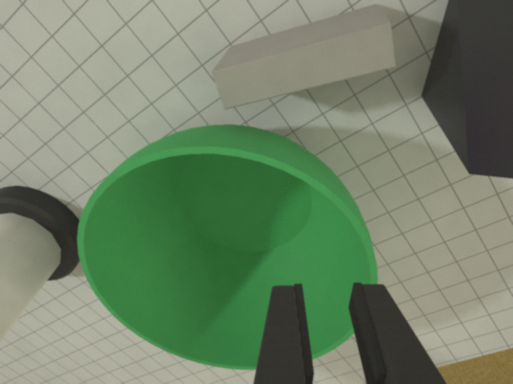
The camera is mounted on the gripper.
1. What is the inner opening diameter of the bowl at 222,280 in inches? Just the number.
6.4
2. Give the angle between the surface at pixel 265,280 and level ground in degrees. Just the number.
57
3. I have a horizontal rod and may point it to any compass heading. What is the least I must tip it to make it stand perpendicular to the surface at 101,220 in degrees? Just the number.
8
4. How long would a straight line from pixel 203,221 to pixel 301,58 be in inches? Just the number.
6.4
